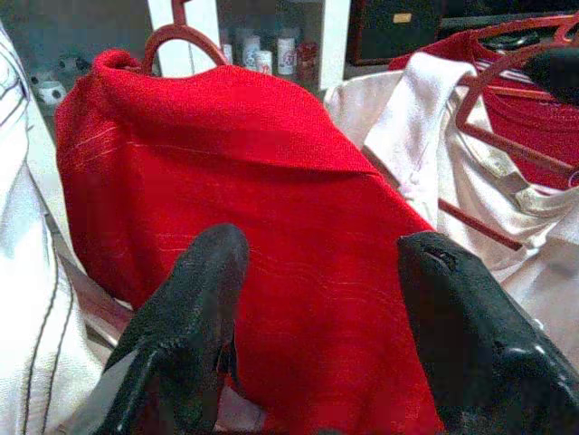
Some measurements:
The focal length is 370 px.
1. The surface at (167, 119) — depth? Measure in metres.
0.222 m, roughly.
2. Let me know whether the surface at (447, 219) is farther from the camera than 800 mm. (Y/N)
N.
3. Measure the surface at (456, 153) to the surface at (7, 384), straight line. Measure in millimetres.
Straight line: 311 mm.
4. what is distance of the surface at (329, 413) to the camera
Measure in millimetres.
344 mm or so.
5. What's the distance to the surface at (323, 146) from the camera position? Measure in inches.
Approximately 7.9 in.
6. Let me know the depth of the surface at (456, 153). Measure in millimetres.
Looks like 301 mm.
